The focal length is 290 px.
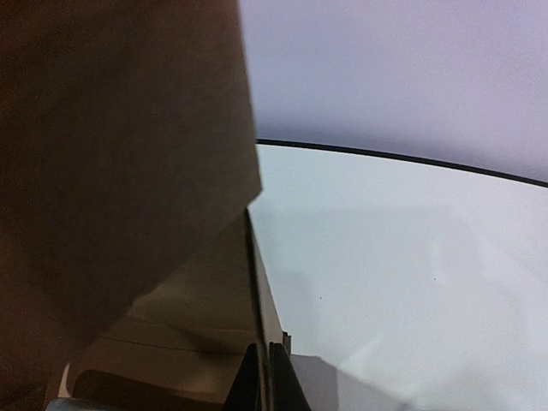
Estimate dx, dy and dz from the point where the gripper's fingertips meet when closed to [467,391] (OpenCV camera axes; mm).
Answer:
(183, 118, 93)

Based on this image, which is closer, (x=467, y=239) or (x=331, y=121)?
(x=467, y=239)

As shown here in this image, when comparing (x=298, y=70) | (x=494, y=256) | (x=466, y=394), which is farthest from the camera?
(x=298, y=70)

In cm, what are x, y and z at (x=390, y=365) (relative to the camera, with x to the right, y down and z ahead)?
(11.2, 14.3, 22.1)

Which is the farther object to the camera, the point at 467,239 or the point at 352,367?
the point at 467,239

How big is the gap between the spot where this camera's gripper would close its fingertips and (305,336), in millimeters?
176

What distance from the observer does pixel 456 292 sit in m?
0.256

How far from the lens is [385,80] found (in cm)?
35.7

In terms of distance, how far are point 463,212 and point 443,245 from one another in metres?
0.068

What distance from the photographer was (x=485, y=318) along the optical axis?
229mm

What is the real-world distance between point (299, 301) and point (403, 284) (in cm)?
11.0

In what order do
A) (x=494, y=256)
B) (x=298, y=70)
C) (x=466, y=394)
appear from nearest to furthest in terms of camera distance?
(x=466, y=394) → (x=494, y=256) → (x=298, y=70)

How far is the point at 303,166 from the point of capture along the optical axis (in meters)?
0.408

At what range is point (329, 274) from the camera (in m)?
0.292

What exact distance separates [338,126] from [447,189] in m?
0.190

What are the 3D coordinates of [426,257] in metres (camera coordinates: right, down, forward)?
(0.178, 0.057, 0.289)

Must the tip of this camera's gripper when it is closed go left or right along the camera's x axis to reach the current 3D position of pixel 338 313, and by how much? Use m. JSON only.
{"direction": "right", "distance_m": 0.069}

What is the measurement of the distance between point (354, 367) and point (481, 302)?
15.7 cm

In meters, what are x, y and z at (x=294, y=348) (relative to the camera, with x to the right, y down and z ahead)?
(0.025, 0.129, 0.245)

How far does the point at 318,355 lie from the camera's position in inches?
9.35

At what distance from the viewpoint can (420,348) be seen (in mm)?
226

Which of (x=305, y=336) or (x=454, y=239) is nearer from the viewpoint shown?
(x=305, y=336)

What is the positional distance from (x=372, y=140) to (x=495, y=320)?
1.029ft

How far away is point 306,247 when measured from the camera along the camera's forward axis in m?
0.318

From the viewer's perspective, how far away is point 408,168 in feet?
1.273

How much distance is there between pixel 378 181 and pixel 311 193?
95 mm

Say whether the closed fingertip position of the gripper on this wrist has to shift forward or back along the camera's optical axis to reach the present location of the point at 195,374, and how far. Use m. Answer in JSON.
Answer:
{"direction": "forward", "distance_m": 0.124}
